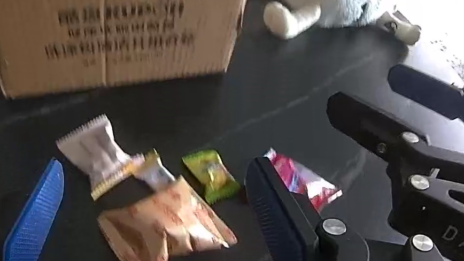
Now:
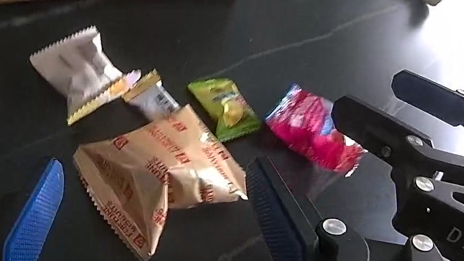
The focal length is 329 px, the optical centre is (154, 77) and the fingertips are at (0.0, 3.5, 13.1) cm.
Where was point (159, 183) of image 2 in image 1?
[160, 237]
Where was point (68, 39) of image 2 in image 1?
[85, 128]
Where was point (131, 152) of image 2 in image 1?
[140, 216]
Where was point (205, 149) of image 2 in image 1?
[194, 211]
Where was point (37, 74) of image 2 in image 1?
[64, 157]
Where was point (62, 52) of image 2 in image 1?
[83, 140]
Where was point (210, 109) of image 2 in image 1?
[200, 178]
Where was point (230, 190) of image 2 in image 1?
[214, 240]
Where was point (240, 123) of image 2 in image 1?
[224, 188]
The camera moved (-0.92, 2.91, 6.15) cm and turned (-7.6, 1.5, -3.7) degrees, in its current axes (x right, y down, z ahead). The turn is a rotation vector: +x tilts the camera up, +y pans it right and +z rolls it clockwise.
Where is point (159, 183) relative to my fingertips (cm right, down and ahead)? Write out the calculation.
In image 1: (160, 237)
Lens distortion: too large to triangulate
Depth ≈ 14.1 cm
Right of the camera ≈ 0.3 cm
Down from the camera ≈ 4.7 cm
Offset = (right, down, depth) - fingertips = (0.3, 4.7, 14.1) - (0.0, 3.5, 13.1) = (0.3, 1.2, 1.0) cm
Would the fingertips close on that exact spot? maybe
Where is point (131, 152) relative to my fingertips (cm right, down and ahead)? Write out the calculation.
In image 1: (140, 216)
Lens distortion: too large to triangulate
Depth ≈ 15.1 cm
Right of the camera = (x - centre x) · depth / focal length = (131 - 154) · 15.1 / 329 = -1.1 cm
Down from the camera = (y - centre y) · depth / focal length = (152 - 77) · 15.1 / 329 = 3.4 cm
Offset = (right, down, depth) - fingertips = (-1.1, 3.4, 15.1) - (0.0, 3.5, 13.1) = (-1.1, -0.1, 2.0) cm
Would the fingertips close on that exact spot? no
